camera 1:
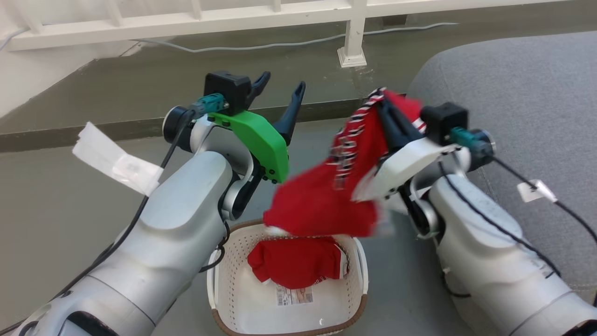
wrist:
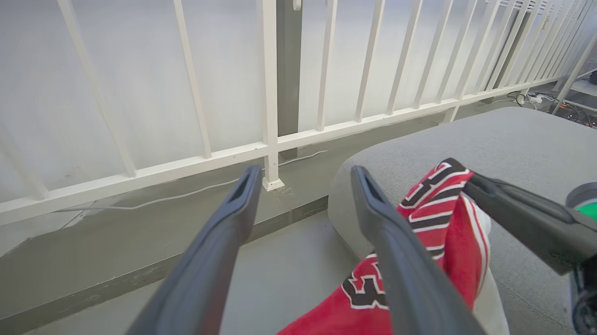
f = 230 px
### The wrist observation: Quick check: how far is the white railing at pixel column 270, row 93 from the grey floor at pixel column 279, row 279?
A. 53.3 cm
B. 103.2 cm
A. 53.3 cm

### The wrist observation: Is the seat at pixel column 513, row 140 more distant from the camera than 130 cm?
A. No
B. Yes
A. No

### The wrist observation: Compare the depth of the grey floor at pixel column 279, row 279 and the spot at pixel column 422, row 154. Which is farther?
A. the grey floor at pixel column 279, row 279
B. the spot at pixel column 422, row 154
A. the grey floor at pixel column 279, row 279

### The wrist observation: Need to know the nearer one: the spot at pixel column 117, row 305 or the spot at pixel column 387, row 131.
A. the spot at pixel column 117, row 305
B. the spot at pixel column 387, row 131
A. the spot at pixel column 117, row 305

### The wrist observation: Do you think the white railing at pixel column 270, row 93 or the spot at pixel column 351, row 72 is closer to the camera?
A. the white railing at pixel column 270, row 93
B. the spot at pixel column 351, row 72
A. the white railing at pixel column 270, row 93

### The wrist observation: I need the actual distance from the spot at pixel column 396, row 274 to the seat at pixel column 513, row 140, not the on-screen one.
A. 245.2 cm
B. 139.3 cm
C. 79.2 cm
C. 79.2 cm

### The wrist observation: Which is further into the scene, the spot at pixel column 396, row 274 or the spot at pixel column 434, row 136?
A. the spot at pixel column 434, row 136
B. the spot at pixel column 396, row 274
A. the spot at pixel column 434, row 136

